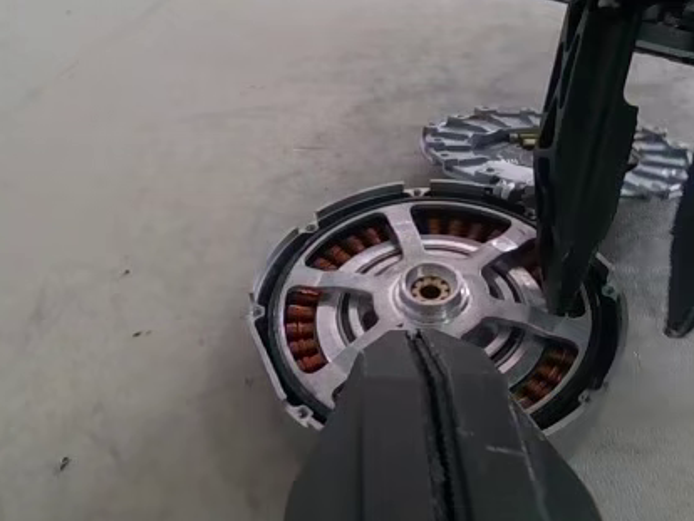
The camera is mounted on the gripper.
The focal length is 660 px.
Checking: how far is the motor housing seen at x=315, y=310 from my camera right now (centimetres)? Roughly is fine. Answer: about 17 cm
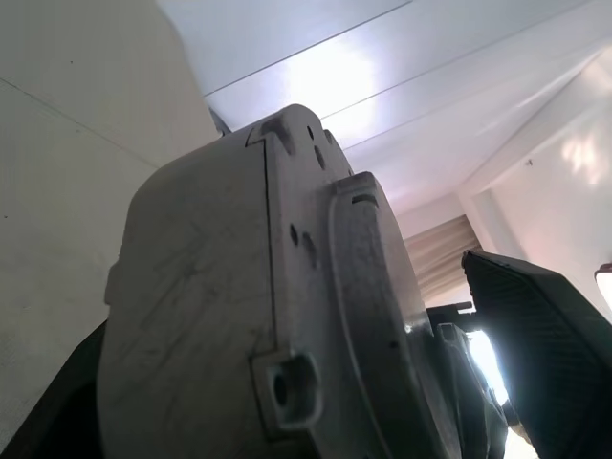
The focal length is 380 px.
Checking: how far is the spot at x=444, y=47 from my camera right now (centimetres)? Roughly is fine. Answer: about 89 cm
